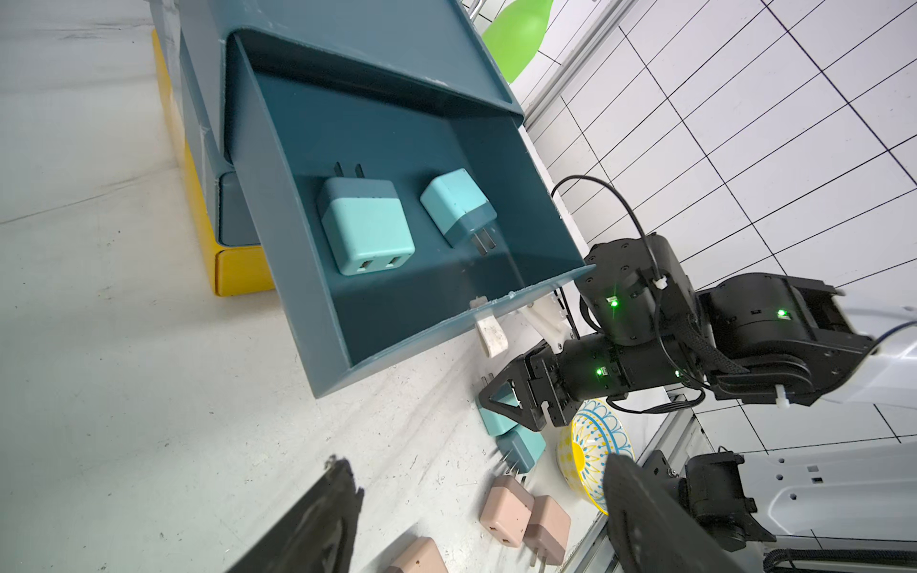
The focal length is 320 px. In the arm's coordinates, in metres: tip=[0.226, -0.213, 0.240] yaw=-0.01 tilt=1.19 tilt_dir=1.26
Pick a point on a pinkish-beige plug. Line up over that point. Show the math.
Pinkish-beige plug: at (511, 502)
Where the gripper would land: (295, 506)
Error right in the picture ≈ 0.194 m
Error up in the picture ≈ 0.008 m
Picture right, in the arm's axes = (cos(yaw), sin(yaw)) = (cos(-0.01), sin(-0.01)) = (1.000, -0.010)
Picture up, in the arm's axes = (-sin(yaw), cos(yaw)) = (0.010, 1.000)
Move = error right × picture right + error up × picture up = 0.194 × (1.000, -0.010) + 0.008 × (0.010, 1.000) = (0.194, 0.006) m
Goal = tip + move = (0.226, -0.213) + (0.194, 0.006) = (0.420, -0.207) m
Length of the move = √(0.194² + 0.006²) = 0.194 m
Lined up already (within 0.02 m)? 0.194 ≥ 0.02, so no
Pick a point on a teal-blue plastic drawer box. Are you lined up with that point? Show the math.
Teal-blue plastic drawer box: at (383, 122)
Where the gripper would land: (295, 506)
Error right in the picture ≈ -0.041 m (as if seen from straight overhead; perspective puts the point's pixel right of the landing spot)
Error up in the picture ≈ 0.211 m
Picture right, in the arm's axes = (cos(yaw), sin(yaw)) = (cos(-0.01), sin(-0.01)) = (1.000, -0.010)
Picture up, in the arm's axes = (-sin(yaw), cos(yaw)) = (0.010, 1.000)
Move = error right × picture right + error up × picture up = -0.041 × (1.000, -0.010) + 0.211 × (0.010, 1.000) = (-0.039, 0.211) m
Goal = tip + move = (0.226, -0.213) + (-0.039, 0.211) = (0.187, -0.002) m
Length of the move = √((-0.039)² + 0.211²) = 0.215 m
Lined up (within 0.02 m)? 0.215 ≥ 0.02, so no
